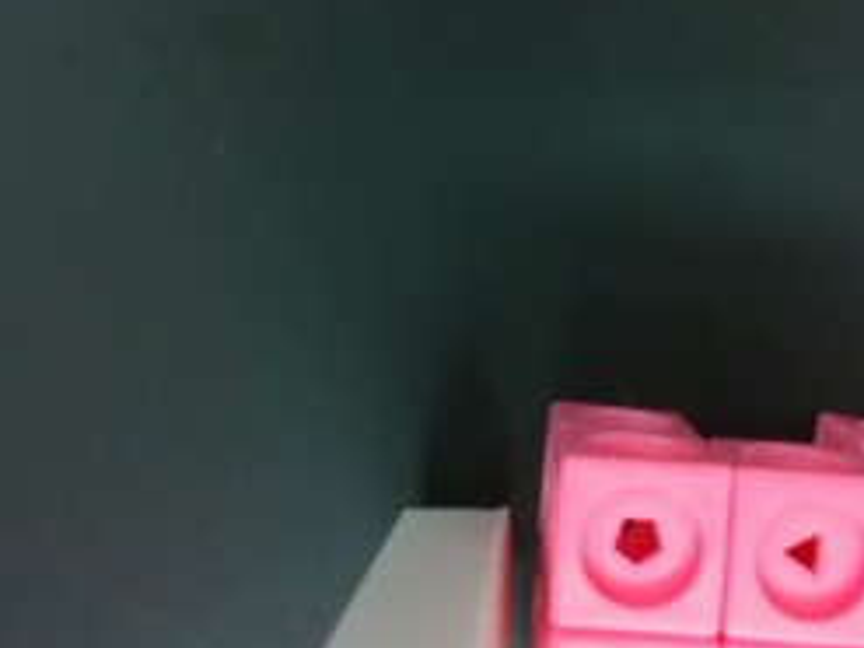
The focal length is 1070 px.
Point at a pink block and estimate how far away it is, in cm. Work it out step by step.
Location: (813, 520)
Edges: (796, 643), (811, 448)
Apparent span = √((811 − 796)² + (643 − 448)²) = 196 px
Real span ≈ 2.4 cm
Depth = focal length × real span ÷ apparent span = 1070 × 2.4 ÷ 196 = 13.1 cm
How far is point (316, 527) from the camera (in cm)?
15.7
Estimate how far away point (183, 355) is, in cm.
15.6
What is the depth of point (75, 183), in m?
0.154
